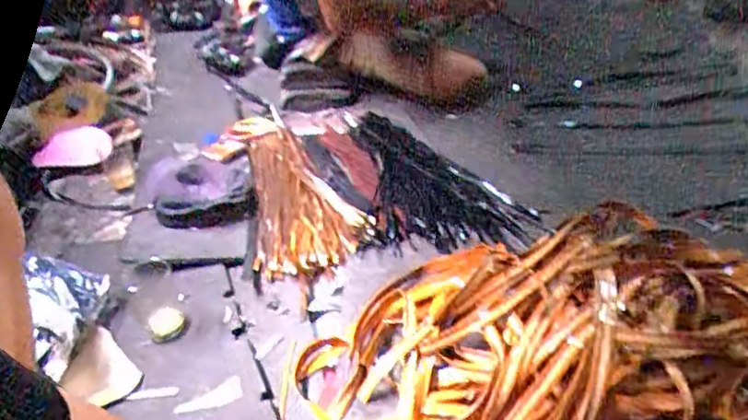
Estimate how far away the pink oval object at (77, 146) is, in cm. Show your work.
Edge pixels: (34, 154), (112, 152)
Real span ~ 17.0 cm
Apparent span = sqrt((112 - 34)**2 + (154 - 152)**2) = 78 px
Focal length ~ 590 px
Distance = focal length * real span / apparent span = 590 * 17.0 / 78 = 128.6 cm
